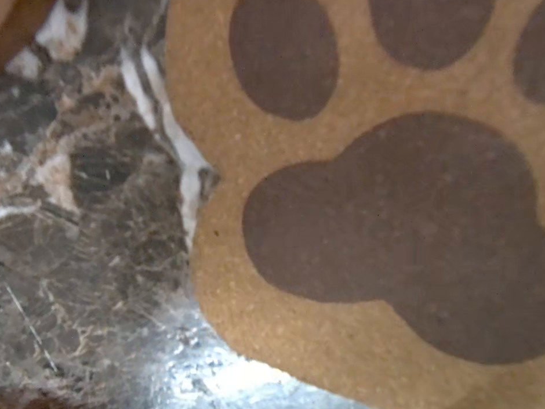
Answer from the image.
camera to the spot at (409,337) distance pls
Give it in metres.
Maybe 0.093m.

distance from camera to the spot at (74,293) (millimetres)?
About 109mm.

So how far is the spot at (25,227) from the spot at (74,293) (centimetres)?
Roughly 2.3cm in a straight line.

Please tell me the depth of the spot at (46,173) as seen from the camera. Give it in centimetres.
10.1cm, roughly.

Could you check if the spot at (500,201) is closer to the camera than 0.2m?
Yep

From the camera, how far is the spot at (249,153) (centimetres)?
The depth is 9.0cm.

